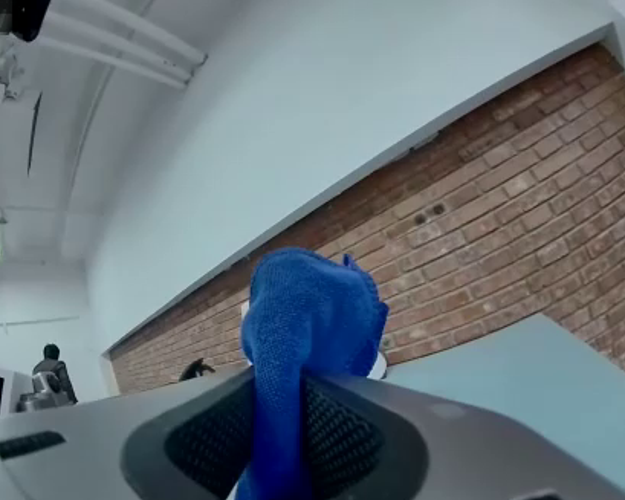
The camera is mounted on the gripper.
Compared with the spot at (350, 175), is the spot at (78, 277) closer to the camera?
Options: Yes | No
No
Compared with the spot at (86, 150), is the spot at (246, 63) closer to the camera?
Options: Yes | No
Yes
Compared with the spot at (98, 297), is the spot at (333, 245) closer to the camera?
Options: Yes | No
Yes
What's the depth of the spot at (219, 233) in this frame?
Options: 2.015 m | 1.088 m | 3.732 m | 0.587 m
1.088 m
